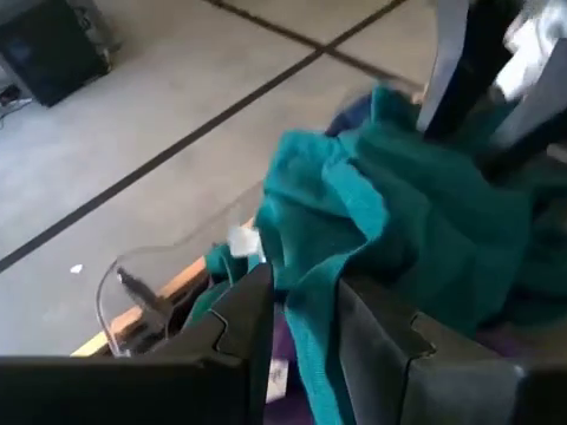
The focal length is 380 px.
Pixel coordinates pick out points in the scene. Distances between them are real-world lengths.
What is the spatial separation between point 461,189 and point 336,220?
56mm

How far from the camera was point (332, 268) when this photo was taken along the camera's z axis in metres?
0.100

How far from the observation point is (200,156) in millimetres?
1795

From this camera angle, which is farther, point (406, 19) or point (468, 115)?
point (406, 19)

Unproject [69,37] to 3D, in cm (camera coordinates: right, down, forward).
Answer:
(-133.9, -109.5, 233.2)

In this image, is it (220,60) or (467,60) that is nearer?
(467,60)

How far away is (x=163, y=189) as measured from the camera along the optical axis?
5.619 ft

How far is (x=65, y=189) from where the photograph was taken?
6.131ft

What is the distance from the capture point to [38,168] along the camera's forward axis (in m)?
2.031

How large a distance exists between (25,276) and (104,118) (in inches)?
40.04

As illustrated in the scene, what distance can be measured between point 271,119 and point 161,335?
5.385ft

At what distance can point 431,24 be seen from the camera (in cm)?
205.6

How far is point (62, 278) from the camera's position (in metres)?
1.530

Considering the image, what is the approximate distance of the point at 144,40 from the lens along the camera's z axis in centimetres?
265.6

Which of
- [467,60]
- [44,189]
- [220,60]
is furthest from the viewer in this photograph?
[220,60]

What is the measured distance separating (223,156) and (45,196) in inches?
37.16

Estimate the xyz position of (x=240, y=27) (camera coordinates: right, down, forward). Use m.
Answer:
(-0.282, -1.201, 2.479)

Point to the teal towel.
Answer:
(423, 224)
